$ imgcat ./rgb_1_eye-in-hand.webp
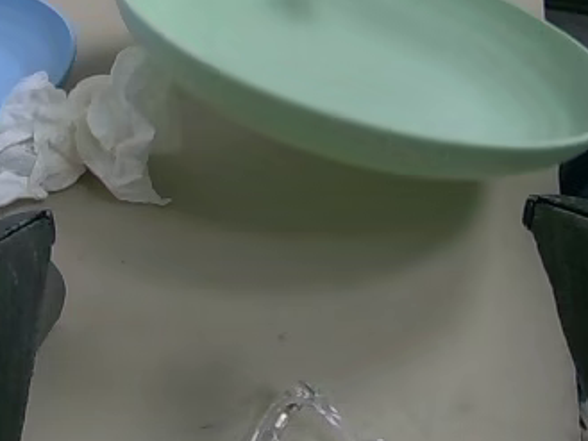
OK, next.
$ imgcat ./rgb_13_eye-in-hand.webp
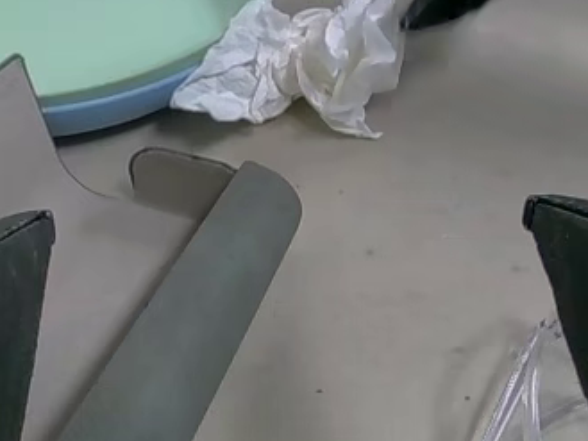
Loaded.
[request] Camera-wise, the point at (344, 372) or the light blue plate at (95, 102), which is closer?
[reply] The point at (344, 372)
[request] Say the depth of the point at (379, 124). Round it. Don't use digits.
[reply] Twenty-seven centimetres
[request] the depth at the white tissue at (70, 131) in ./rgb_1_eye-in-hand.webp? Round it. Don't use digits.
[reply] Twenty-five centimetres
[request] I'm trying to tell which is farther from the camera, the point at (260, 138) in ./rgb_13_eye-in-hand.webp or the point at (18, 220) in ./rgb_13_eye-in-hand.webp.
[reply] The point at (260, 138) in ./rgb_13_eye-in-hand.webp
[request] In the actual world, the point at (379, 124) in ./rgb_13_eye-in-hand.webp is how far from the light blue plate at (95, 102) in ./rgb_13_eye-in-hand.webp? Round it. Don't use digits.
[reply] Eleven centimetres
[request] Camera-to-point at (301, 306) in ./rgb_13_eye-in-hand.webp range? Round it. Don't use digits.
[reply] Twenty-one centimetres
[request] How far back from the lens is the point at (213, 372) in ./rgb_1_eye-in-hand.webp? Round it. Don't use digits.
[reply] Twenty centimetres
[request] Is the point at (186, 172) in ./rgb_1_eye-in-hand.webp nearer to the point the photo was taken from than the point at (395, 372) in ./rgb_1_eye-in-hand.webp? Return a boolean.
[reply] False
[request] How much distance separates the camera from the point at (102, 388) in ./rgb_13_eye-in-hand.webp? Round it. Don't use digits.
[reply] Sixteen centimetres
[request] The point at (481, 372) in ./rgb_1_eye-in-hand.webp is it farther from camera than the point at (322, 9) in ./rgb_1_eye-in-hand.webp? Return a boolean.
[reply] False
